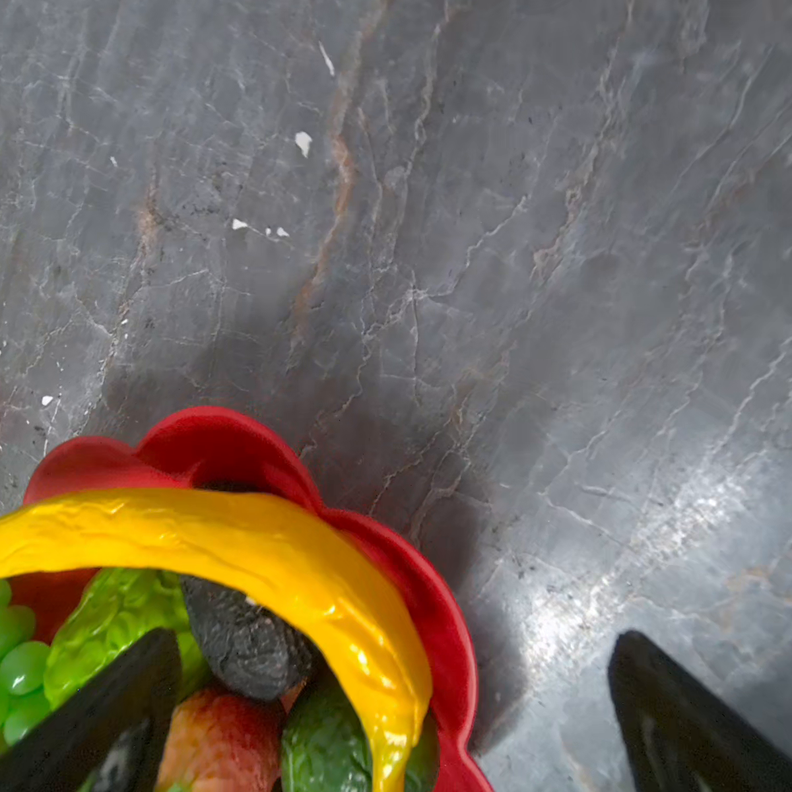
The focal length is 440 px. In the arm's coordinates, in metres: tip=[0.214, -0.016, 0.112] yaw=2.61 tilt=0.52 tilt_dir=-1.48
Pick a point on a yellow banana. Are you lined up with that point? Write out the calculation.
Yellow banana: at (250, 542)
Spot straight below the gripper: (468, 507)
Gap right in the image ≈ -0.056 m
Gap up in the image ≈ 0.006 m (measured in the arm's xy plane; from this camera angle, the point appears below the landing spot)
Image right, in the arm's axes = (cos(yaw), sin(yaw)) = (cos(2.61), sin(2.61)) = (-0.862, 0.507)
Image up, in the arm's axes = (-sin(yaw), cos(yaw)) = (-0.507, -0.862)
Move = gap right × image right + gap up × image up = -0.056 × (-0.862, 0.507) + 0.006 × (-0.507, -0.862) = (0.045, -0.034) m
Goal = tip + move = (0.214, -0.016) + (0.045, -0.034) = (0.259, -0.050) m
Length of the move = √(0.045² + (-0.034)²) = 0.056 m
Lined up (within 0.02 m)? 0.056 ≥ 0.02, so no
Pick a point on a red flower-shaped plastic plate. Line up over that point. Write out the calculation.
Red flower-shaped plastic plate: at (206, 443)
Spot straight below the gripper: (468, 507)
Gap right in the image ≈ -0.101 m
Gap up in the image ≈ 0.028 m
Image right, in the arm's axes = (cos(yaw), sin(yaw)) = (cos(2.61), sin(2.61)) = (-0.862, 0.507)
Image up, in the arm's axes = (-sin(yaw), cos(yaw)) = (-0.507, -0.862)
Move = gap right × image right + gap up × image up = -0.101 × (-0.862, 0.507) + 0.028 × (-0.507, -0.862) = (0.073, -0.075) m
Goal = tip + move = (0.214, -0.016) + (0.073, -0.075) = (0.287, -0.091) m
Length of the move = √(0.073² + (-0.075)²) = 0.105 m
Already lined up (within 0.02 m)? 0.105 ≥ 0.02, so no
